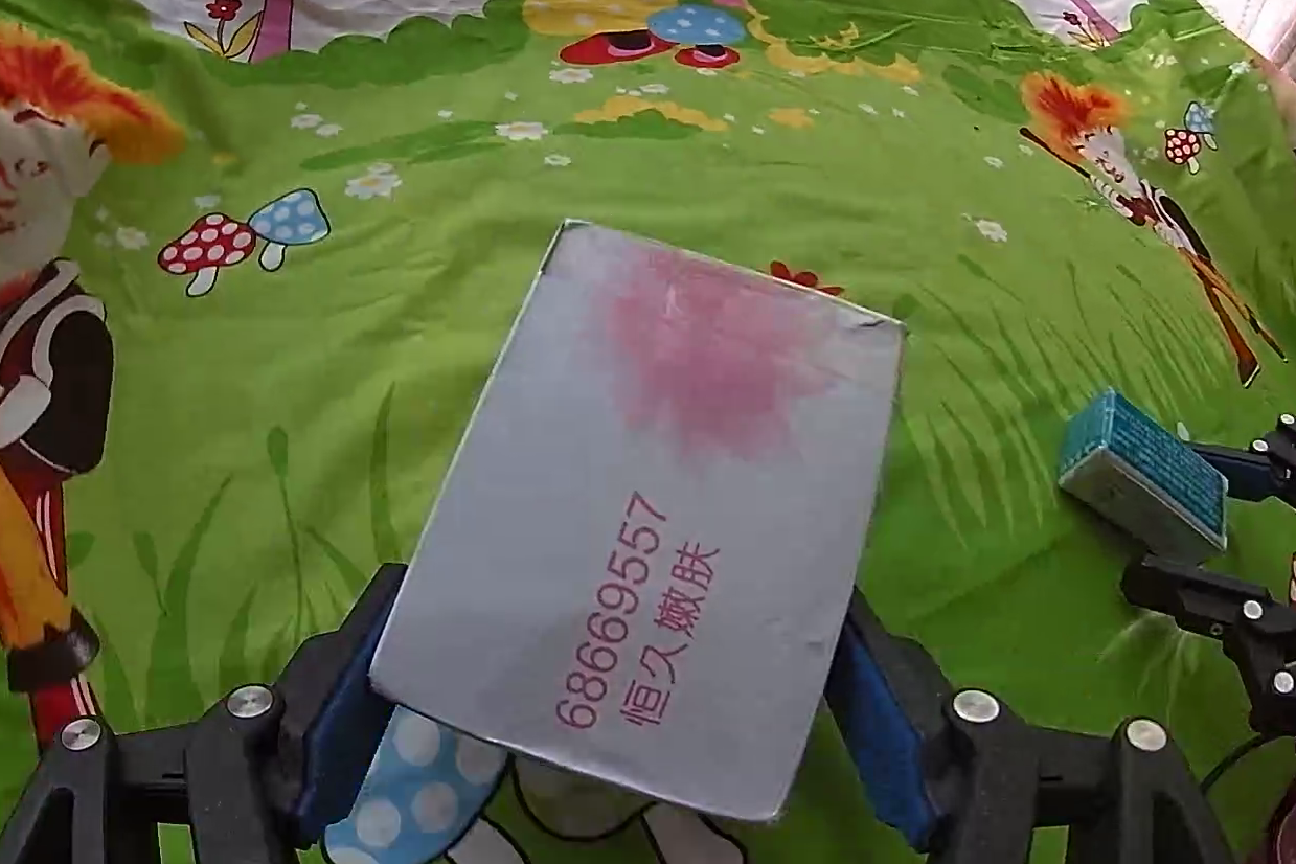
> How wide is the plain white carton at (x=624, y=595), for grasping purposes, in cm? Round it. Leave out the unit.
6
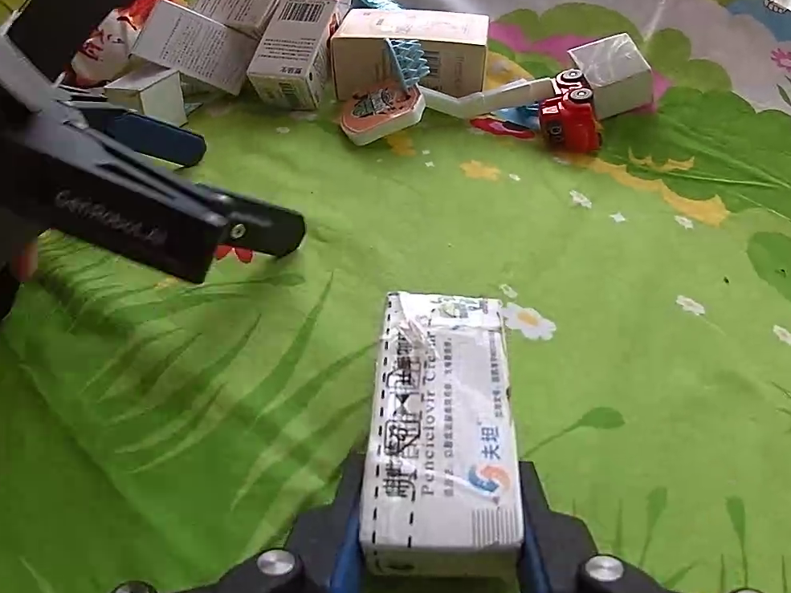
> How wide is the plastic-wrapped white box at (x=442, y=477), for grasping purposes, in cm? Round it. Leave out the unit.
3
